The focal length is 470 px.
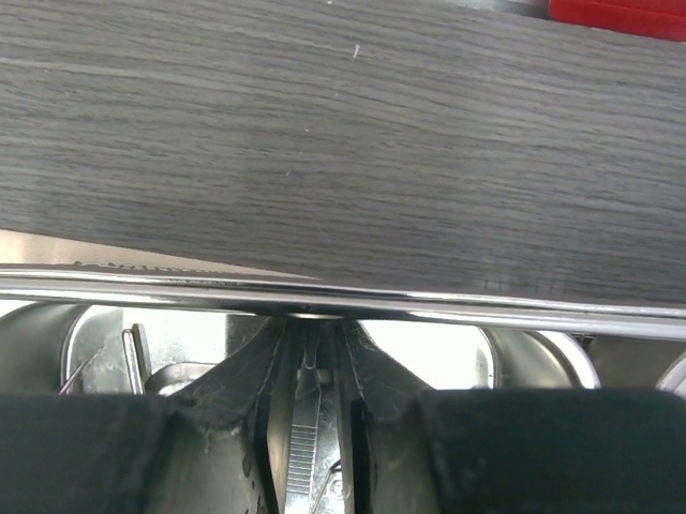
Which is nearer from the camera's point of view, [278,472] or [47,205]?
[278,472]

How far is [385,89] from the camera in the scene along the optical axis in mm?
157

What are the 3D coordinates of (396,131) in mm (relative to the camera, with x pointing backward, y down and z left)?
(-158, -43, -18)

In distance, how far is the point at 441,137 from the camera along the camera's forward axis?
0.523 ft

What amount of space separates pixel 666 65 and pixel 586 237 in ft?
0.210

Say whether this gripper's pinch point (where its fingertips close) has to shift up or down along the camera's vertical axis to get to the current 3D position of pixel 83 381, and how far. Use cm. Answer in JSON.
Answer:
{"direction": "down", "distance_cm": 2.1}

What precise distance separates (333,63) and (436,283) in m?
0.082

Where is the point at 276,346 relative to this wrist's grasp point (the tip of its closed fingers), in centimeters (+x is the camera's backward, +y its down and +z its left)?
(4.4, 0.0, 0.6)

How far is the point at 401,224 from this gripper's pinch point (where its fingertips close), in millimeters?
45

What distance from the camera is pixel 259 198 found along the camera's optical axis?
15.6 centimetres

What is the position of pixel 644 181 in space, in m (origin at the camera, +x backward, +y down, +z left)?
(-0.166, -0.026, -0.105)

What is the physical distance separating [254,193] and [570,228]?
11.0cm

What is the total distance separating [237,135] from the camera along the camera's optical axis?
154 millimetres

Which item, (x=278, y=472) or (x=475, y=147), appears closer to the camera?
(x=278, y=472)

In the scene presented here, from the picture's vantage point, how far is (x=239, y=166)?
15.5 cm

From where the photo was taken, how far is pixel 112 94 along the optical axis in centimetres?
15.0

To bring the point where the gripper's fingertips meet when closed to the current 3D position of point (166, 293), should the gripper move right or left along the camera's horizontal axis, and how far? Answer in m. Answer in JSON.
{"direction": "left", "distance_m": 0.024}

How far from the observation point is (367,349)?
0.341 ft

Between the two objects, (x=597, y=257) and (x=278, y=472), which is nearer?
(x=278, y=472)

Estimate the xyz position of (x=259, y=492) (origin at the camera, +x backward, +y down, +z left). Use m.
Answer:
(-0.068, 0.035, 0.012)

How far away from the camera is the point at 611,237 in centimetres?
16.6

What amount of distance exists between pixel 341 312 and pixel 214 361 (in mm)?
77

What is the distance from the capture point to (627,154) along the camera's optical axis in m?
0.165

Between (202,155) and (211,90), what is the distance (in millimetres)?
22
